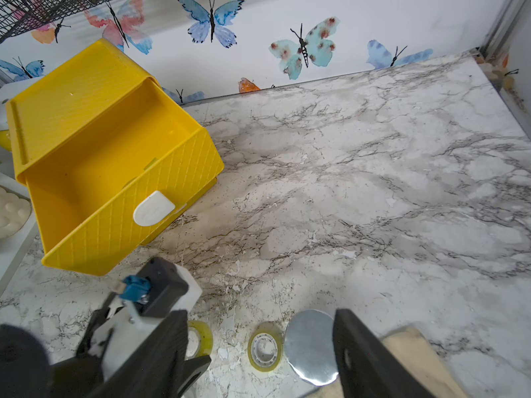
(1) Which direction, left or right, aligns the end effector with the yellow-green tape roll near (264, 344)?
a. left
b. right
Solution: b
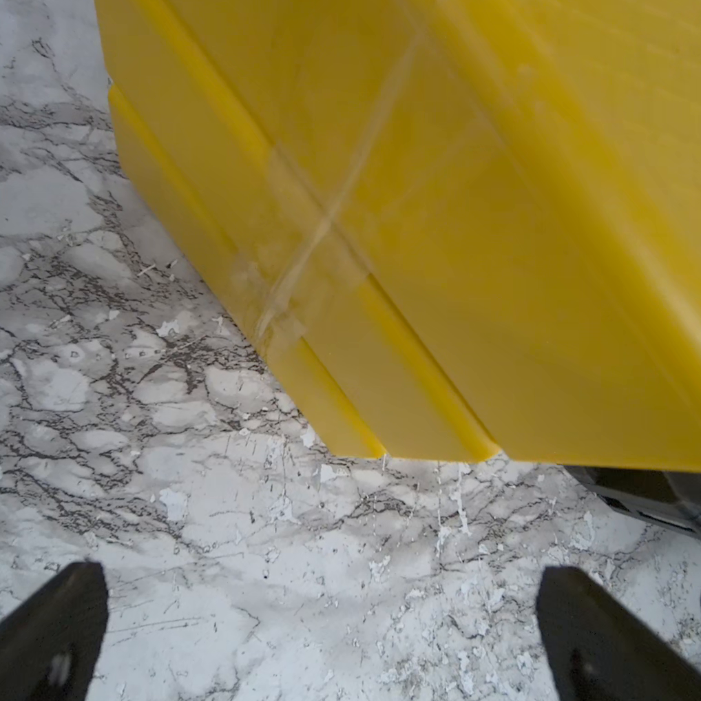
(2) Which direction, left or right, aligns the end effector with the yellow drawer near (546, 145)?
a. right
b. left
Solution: a
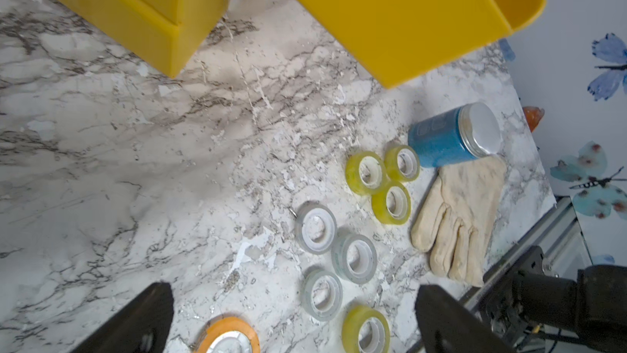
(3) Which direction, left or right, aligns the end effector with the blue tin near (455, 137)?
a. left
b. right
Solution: b
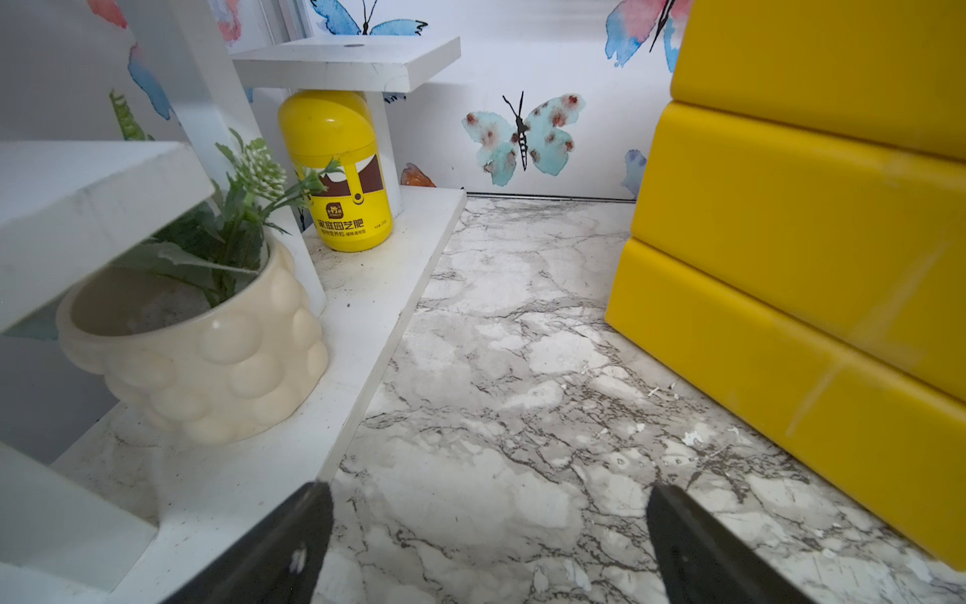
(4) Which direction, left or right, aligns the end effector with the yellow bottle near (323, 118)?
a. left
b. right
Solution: a
